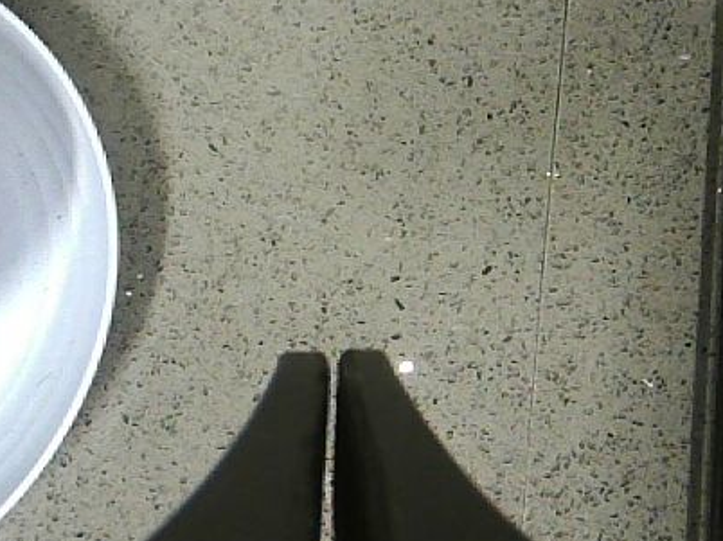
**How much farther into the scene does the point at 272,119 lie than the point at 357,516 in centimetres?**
23.1 cm

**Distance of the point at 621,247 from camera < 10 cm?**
no

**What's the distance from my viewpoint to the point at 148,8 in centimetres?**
32.5 cm

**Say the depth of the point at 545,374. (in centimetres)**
31.0 cm

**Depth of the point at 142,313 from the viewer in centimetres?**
31.3 cm

